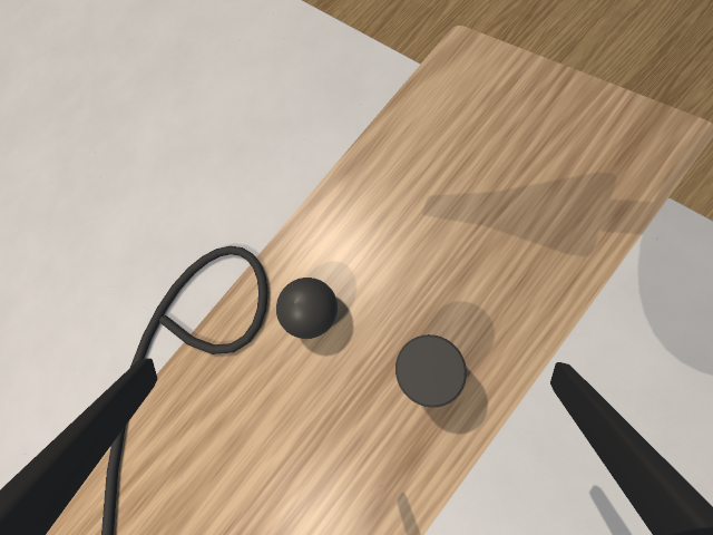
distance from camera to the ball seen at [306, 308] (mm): 209
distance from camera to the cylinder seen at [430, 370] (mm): 180
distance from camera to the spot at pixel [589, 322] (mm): 209
